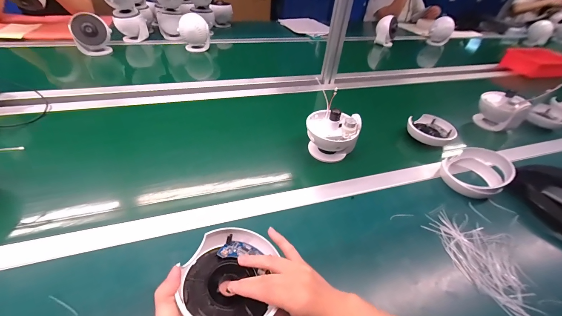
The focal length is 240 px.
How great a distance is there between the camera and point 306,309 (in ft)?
0.78

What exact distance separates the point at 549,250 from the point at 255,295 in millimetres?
553

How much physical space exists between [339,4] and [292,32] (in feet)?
2.39

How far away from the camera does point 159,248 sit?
385mm

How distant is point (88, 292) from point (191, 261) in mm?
174

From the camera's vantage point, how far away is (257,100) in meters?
1.09

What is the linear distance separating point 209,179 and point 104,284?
0.93 metres

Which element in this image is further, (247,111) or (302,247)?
(247,111)

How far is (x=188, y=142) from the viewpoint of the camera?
1.20 metres

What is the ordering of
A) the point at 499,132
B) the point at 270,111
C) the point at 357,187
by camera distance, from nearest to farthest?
1. the point at 357,187
2. the point at 499,132
3. the point at 270,111

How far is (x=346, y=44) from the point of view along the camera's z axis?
5.232 feet

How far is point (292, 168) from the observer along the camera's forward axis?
46.24 inches

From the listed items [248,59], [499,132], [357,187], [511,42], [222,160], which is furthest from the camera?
[511,42]

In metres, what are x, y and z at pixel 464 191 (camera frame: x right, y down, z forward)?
(0.390, 0.072, 0.515)

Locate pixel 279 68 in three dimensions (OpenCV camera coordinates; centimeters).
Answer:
(-0.6, -52.2, 140.9)

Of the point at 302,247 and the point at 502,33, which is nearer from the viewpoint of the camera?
the point at 302,247

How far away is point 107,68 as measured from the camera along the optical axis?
0.95m

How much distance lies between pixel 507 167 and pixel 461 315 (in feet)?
1.11

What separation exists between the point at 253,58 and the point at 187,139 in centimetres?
60.7

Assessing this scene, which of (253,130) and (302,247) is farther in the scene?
(253,130)

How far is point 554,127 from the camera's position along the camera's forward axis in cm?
76.5

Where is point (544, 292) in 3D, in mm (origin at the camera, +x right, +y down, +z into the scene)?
(407, 208, 374)

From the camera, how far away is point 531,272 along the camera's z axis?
1.306 feet
